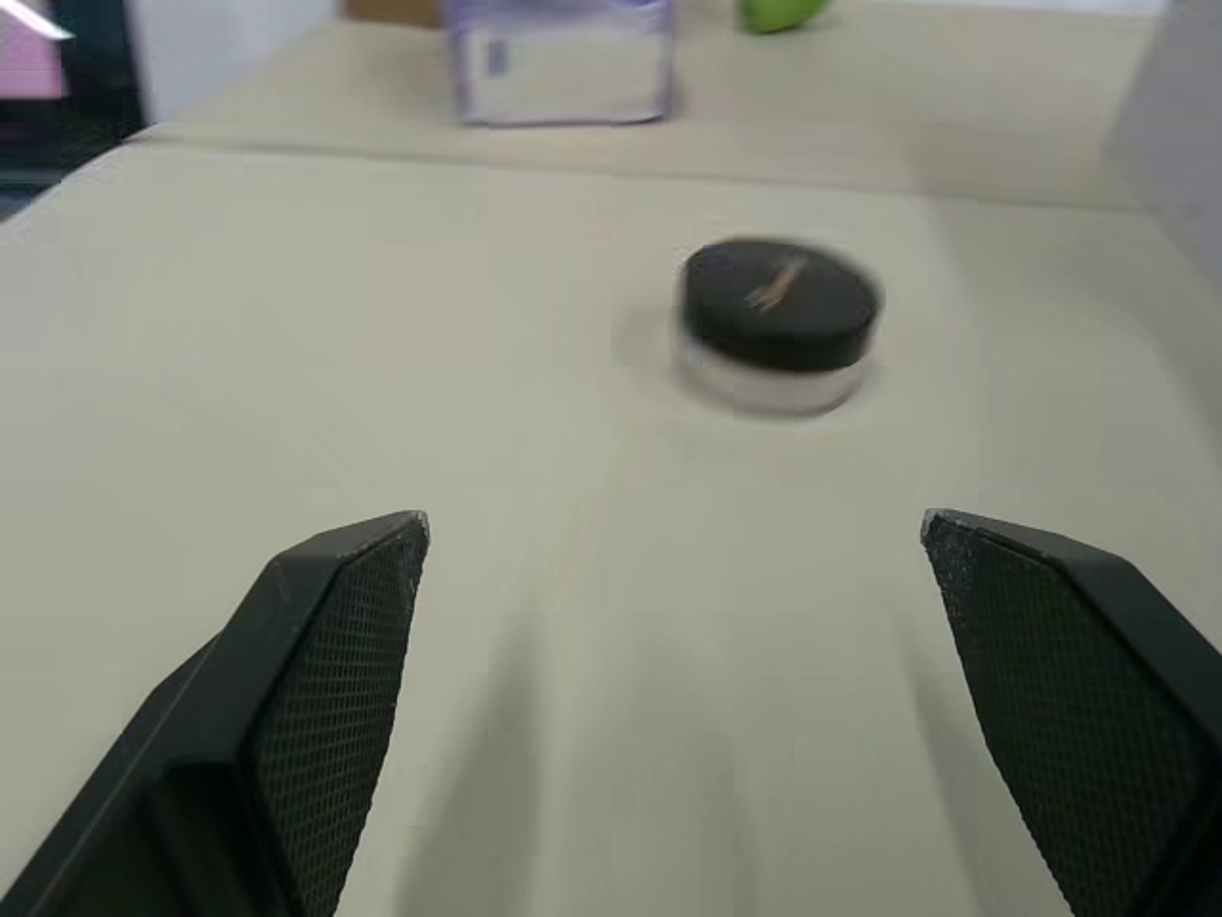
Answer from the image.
A gripper closing on the compact needs an opening of about 49 millimetres.
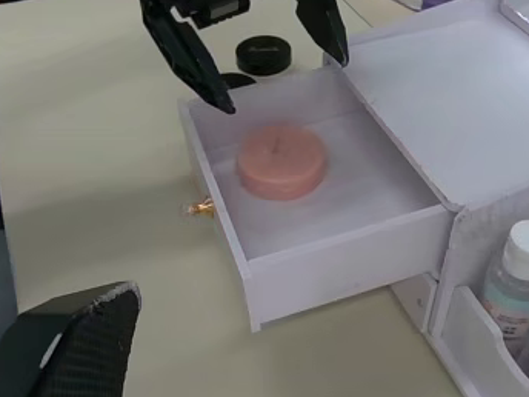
A gripper closing on the round pink compact needs an opening of about 52 millimetres.
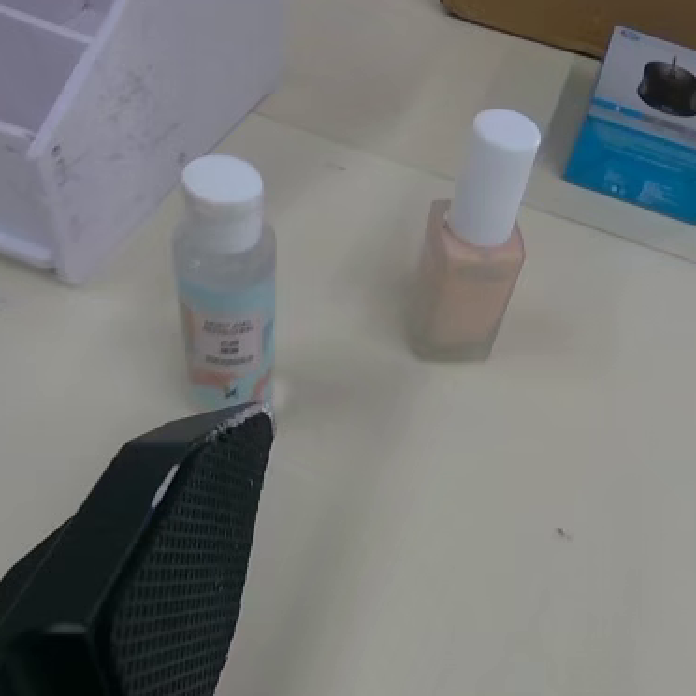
A gripper closing on the white cap at (x=506, y=139) needs an opening of about 22 millimetres.
